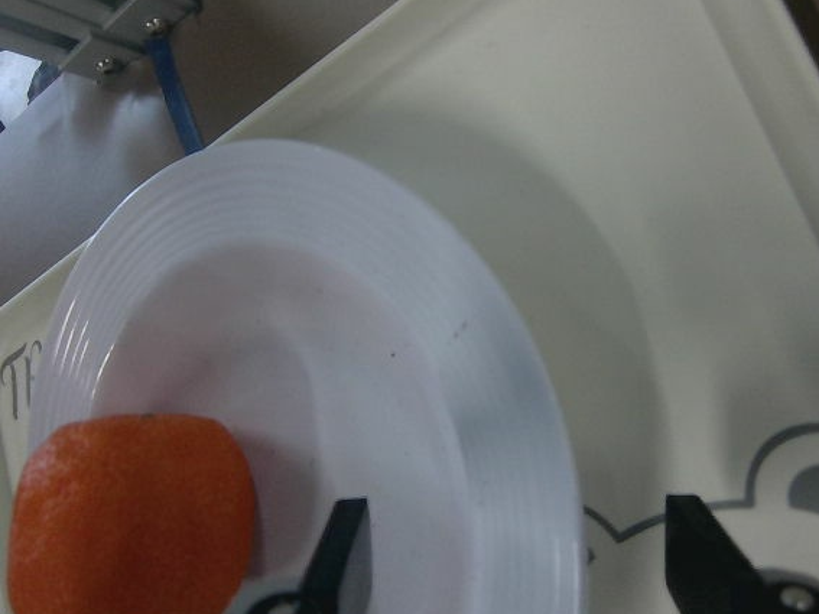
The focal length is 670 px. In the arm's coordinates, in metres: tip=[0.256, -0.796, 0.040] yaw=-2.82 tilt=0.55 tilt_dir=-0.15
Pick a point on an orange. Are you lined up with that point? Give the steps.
Orange: pixel (133, 529)
Spot straight below the gripper: (534, 516)
Gap right in the image ≈ -0.113 m
Gap up in the image ≈ -0.007 m
Image right, in the arm's axes = (cos(yaw), sin(yaw)) = (cos(-2.82), sin(-2.82)) = (-0.949, -0.316)
Image up, in the arm's axes = (-sin(yaw), cos(yaw)) = (0.316, -0.949)
Move = gap right × image right + gap up × image up = -0.113 × (-0.949, -0.316) + (-0.007) × (0.316, -0.949) = (0.105, 0.042) m
New position = tip + move = (0.256, -0.796) + (0.105, 0.042) = (0.361, -0.754) m
Distance to move = √(0.105² + 0.042²) = 0.113 m
Lined up (within 0.02 m)? 0.113 ≥ 0.02, so no
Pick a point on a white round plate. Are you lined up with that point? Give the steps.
White round plate: pixel (270, 291)
Spot straight below the gripper: (534, 516)
Gap right in the image ≈ -0.096 m
Gap up in the image ≈ 0.066 m
Image right, in the arm's axes = (cos(yaw), sin(yaw)) = (cos(-2.82), sin(-2.82)) = (-0.949, -0.316)
Image up, in the arm's axes = (-sin(yaw), cos(yaw)) = (0.316, -0.949)
Move = gap right × image right + gap up × image up = -0.096 × (-0.949, -0.316) + 0.066 × (0.316, -0.949) = (0.112, -0.032) m
New position = tip + move = (0.256, -0.796) + (0.112, -0.032) = (0.368, -0.828) m
Distance to move = √(0.112² + (-0.032)²) = 0.116 m
Lined up (within 0.02 m)? 0.116 ≥ 0.02, so no
